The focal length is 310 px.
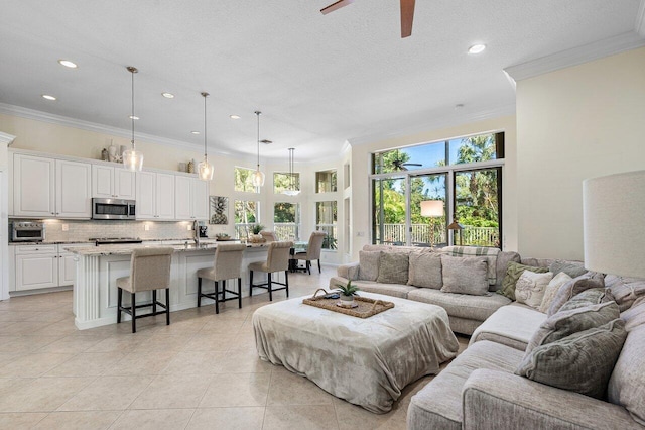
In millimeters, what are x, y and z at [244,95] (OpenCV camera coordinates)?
(-1151, -1760, 4602)

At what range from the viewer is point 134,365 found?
8.77ft

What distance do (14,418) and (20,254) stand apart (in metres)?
4.24

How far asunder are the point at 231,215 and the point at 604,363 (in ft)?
26.0

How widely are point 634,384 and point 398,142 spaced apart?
5.67 metres

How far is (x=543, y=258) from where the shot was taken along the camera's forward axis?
3.62 m

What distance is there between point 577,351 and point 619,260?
1.45 feet

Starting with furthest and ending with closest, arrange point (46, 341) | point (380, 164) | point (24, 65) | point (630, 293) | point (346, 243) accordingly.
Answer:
point (346, 243)
point (380, 164)
point (24, 65)
point (46, 341)
point (630, 293)

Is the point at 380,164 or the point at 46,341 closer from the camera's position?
the point at 46,341

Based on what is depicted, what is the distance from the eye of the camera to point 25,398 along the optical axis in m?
2.18

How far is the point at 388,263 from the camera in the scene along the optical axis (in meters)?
4.23

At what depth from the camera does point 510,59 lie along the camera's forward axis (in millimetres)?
3607

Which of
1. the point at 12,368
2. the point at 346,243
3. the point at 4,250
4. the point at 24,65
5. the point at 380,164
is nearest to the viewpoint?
the point at 12,368

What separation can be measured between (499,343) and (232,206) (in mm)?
7246

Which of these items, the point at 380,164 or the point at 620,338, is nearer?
the point at 620,338

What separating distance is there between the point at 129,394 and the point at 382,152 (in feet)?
19.2

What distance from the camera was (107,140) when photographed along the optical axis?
6.23 m

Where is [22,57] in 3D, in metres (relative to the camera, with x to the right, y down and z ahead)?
(-3.44, -1.81, 3.58)

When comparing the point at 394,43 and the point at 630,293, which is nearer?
the point at 630,293

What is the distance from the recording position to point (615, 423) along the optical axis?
1.02 m

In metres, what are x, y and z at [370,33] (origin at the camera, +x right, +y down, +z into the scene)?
(0.48, -1.81, 3.12)

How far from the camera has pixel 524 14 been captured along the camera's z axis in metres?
2.83

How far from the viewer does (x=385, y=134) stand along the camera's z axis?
254 inches
